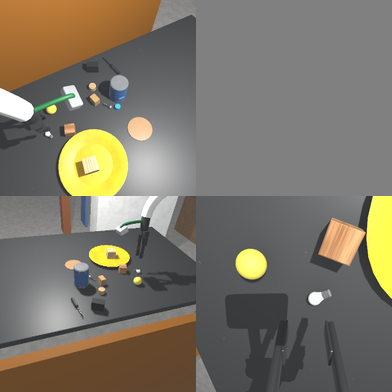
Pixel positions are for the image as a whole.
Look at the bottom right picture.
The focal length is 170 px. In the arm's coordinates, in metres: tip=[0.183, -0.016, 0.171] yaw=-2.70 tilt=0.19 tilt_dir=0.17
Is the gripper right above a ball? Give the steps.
Ball: pixel (251, 264)
Spot straight below the gripper: (318, 284)
Error right in the picture ≈ -0.085 m
Error up in the picture ≈ 0.038 m
Picture right, in the arm's axes = (cos(yaw), sin(yaw)) = (cos(-2.70), sin(-2.70)) = (-0.904, -0.427)
Picture up, in the arm's axes = (-sin(yaw), cos(yaw)) = (0.427, -0.904)
Move = error right · picture right + error up · picture up = -0.085 · (-0.904, -0.427) + 0.038 · (0.427, -0.904) = (0.093, 0.002) m
Goal = tip + move = (0.183, -0.016) + (0.093, 0.002) = (0.276, -0.014) m
Distance to move = √(0.093² + 0.002²) = 0.093 m
Lined up (within 0.02 m)? 0.093 ≥ 0.02, so no
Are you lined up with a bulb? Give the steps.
Bulb: pixel (318, 296)
Spot straight below the gripper: (318, 284)
Error right in the picture ≈ 0.003 m
Error up in the picture ≈ -0.012 m
Picture right, in the arm's axes = (cos(yaw), sin(yaw)) = (cos(-2.70), sin(-2.70)) = (-0.904, -0.427)
Picture up, in the arm's axes = (-sin(yaw), cos(yaw)) = (0.427, -0.904)
Move = error right · picture right + error up · picture up = 0.003 · (-0.904, -0.427) + (-0.012) · (0.427, -0.904) = (-0.008, 0.010) m
Goal = tip + move = (0.183, -0.016) + (-0.008, 0.010) = (0.175, -0.006) m
Distance to move = √((-0.008)² + 0.010²) = 0.013 m
Lined up (within 0.02 m)? 0.013 < 0.02, so yes
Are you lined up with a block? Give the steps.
Block: pixel (341, 241)
Spot straight below the gripper: (318, 284)
Error right in the picture ≈ 0.026 m
Error up in the picture ≈ 0.072 m
Picture right, in the arm's axes = (cos(yaw), sin(yaw)) = (cos(-2.70), sin(-2.70)) = (-0.904, -0.427)
Picture up, in the arm's axes = (-sin(yaw), cos(yaw)) = (0.427, -0.904)
Move = error right · picture right + error up · picture up = 0.026 · (-0.904, -0.427) + 0.072 · (0.427, -0.904) = (0.007, -0.076) m
Goal = tip + move = (0.183, -0.016) + (0.007, -0.076) = (0.190, -0.092) m
Distance to move = √(0.007² + (-0.076)²) = 0.076 m
Lined up (within 0.02 m)? 0.076 ≥ 0.02, so no
